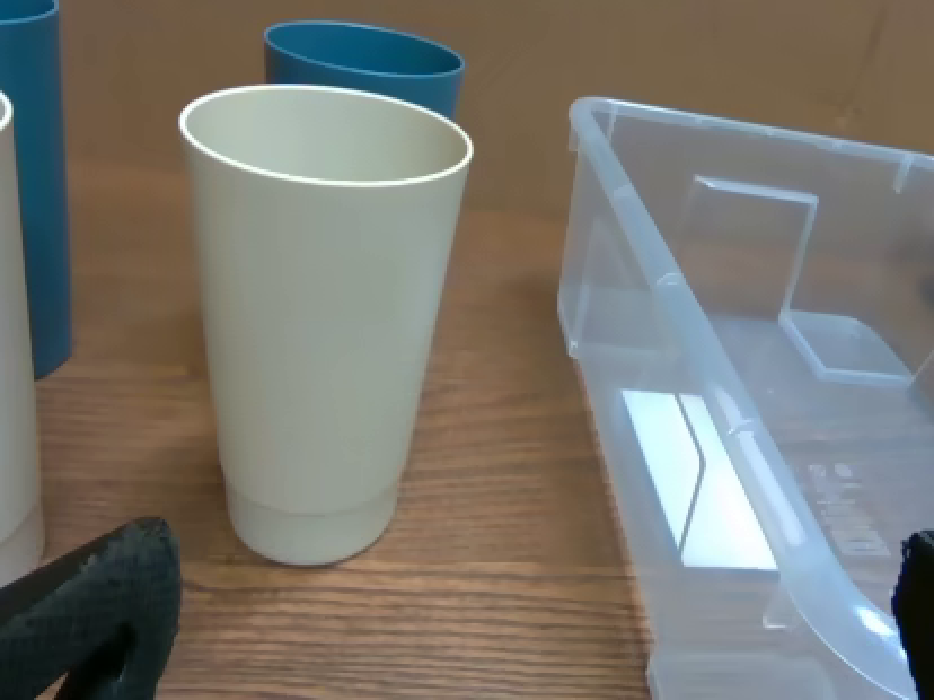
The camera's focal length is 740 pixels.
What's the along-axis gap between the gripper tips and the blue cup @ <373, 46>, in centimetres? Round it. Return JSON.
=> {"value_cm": 30}
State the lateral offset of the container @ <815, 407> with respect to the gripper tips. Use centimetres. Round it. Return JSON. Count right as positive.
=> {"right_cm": 17}
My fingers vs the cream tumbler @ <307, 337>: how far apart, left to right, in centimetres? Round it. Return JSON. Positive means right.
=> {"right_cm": -7}
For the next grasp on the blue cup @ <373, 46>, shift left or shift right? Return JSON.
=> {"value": "left"}
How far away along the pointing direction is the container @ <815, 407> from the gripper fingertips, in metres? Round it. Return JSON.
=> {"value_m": 0.30}
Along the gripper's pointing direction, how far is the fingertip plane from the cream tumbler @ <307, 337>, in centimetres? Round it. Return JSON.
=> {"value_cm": 12}
